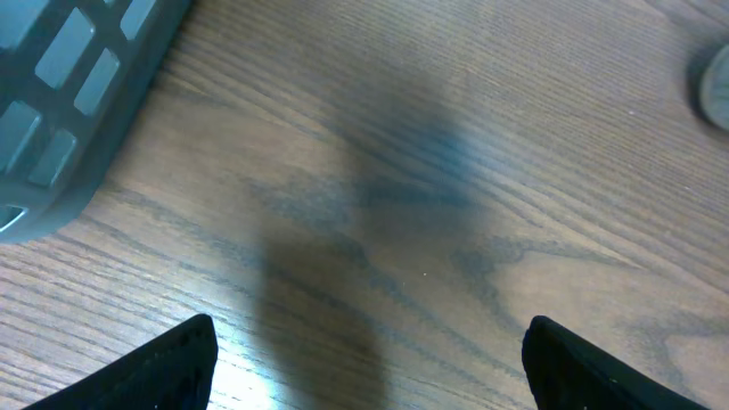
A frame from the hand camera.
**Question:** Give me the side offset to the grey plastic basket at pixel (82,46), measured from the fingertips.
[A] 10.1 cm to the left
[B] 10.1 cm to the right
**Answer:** A

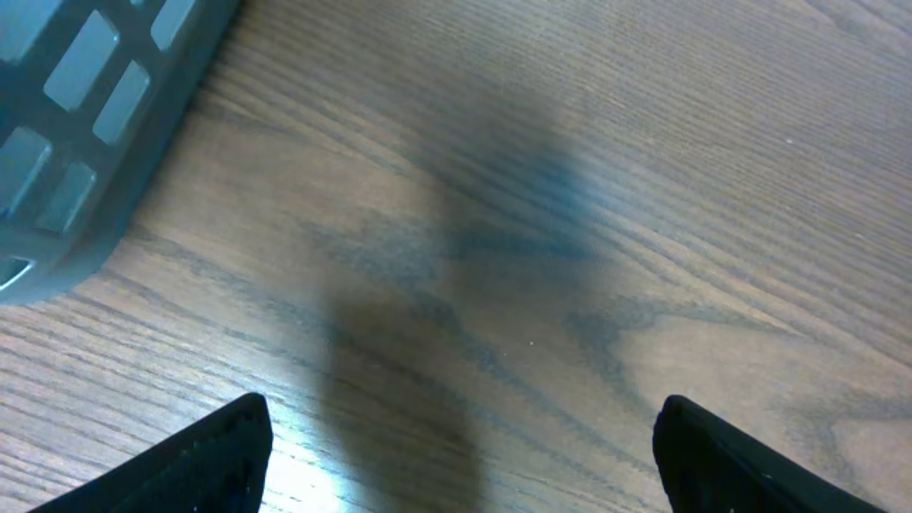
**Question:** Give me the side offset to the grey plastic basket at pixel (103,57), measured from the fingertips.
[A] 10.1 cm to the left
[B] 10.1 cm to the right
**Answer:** A

